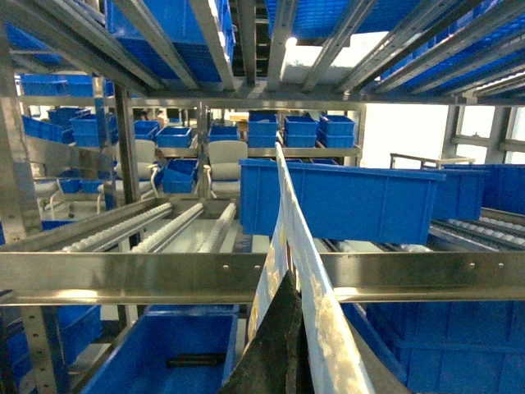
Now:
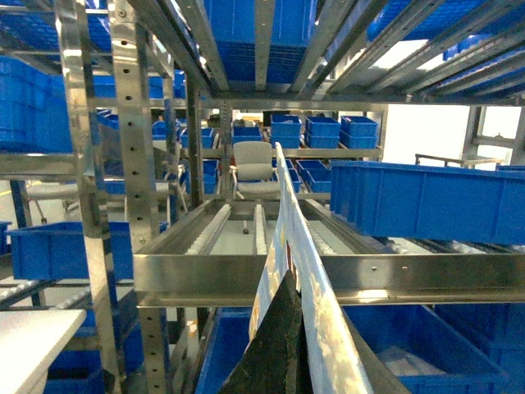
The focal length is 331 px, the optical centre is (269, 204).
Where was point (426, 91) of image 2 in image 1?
[366, 89]
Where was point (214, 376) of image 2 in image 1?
[120, 375]
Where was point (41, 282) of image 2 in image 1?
out of view
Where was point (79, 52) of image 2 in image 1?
out of view
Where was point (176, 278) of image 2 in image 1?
[25, 276]
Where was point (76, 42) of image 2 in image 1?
out of view
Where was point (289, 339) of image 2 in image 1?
on the gripper
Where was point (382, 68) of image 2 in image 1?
[301, 65]
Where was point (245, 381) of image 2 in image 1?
on the gripper
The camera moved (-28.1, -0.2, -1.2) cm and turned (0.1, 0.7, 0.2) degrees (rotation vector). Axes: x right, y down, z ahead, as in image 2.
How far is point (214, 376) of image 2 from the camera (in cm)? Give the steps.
Match in image 1: (120, 375)
Lens distortion: small
With the camera's turn undone = (120, 375) rotated by (-0.1, -0.7, -0.2) degrees = (116, 377)
Shift in x = 116 - 214 = -98 px
Pixels from centre = 116 - 269 = -153 px
Depth = (focal length · move right - pixels from centre · move ahead) / shift = (331 · (-28.1) - (-153) · (-1.2)) / (-98) = (-9301.1 - 183.6) / (-98) = -9484.7 / (-98) = 96.8 cm
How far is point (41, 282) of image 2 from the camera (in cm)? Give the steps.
Match in image 1: out of view, so can't triangulate
Depth ≈ 114.3 cm
